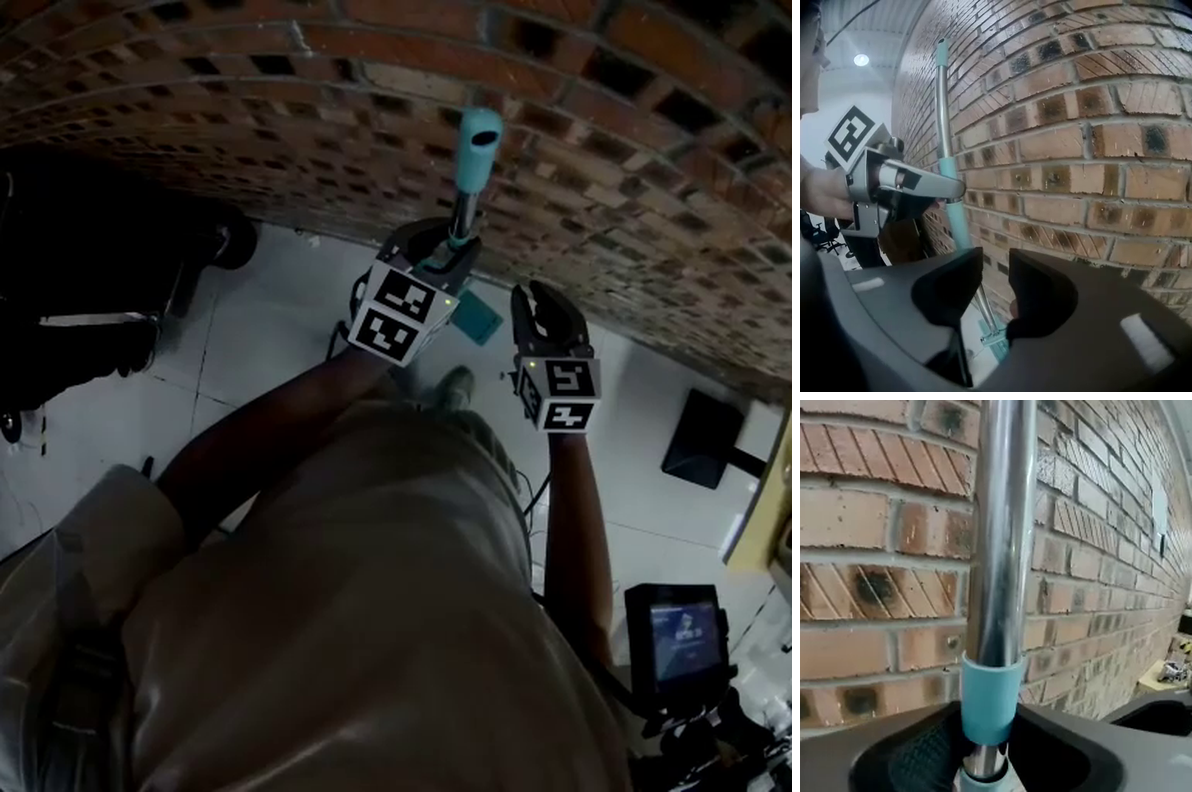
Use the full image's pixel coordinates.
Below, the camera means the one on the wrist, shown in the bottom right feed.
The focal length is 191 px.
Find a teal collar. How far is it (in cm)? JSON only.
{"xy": [989, 702], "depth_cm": 7.4}
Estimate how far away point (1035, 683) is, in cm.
31.7
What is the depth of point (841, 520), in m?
0.130
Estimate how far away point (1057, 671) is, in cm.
34.5
